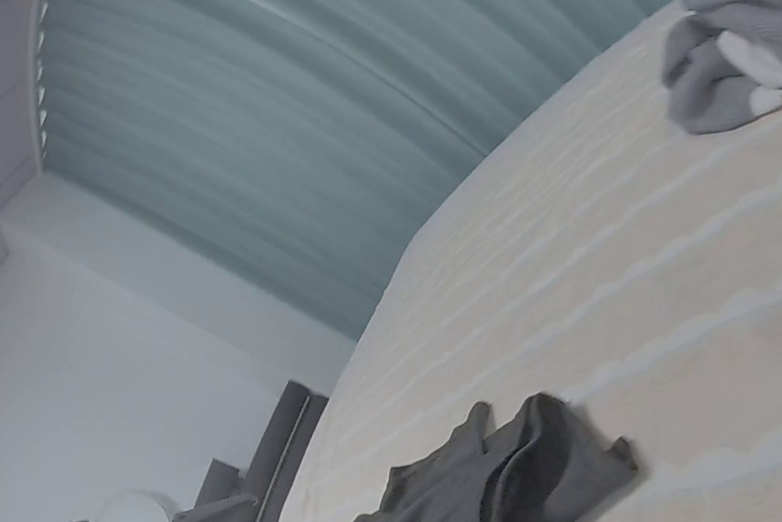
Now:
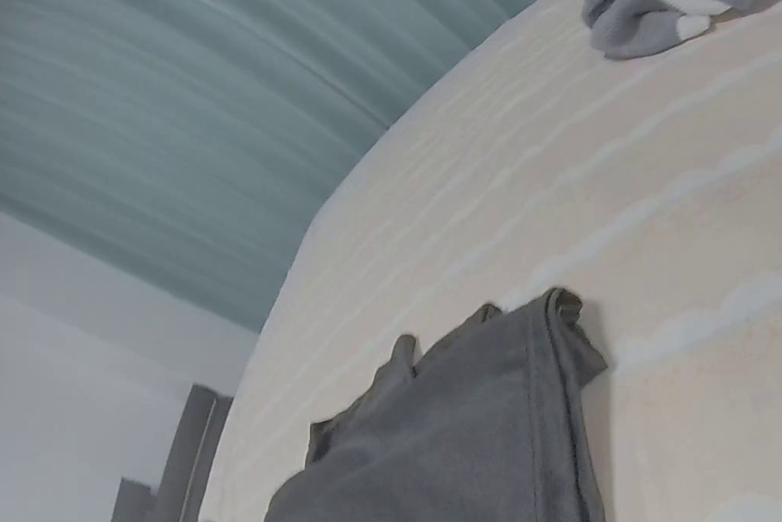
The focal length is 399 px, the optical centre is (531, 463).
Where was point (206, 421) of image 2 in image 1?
[298, 416]
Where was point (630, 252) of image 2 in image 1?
[680, 372]
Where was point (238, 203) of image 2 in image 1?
[340, 219]
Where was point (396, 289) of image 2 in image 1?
[476, 349]
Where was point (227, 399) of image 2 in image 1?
[321, 398]
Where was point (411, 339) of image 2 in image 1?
[486, 407]
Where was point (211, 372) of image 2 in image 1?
[307, 371]
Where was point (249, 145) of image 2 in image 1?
[351, 166]
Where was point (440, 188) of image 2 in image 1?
[524, 248]
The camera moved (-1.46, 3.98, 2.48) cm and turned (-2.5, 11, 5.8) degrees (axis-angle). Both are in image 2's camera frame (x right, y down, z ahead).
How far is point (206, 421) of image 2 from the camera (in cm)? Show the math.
Match in image 1: (298, 416)
Lens distortion: too large to triangulate
Depth ≈ 189.7 cm
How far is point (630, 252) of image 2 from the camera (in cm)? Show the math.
Match in image 1: (680, 372)
Lens distortion: too large to triangulate
Depth ≈ 17.0 cm
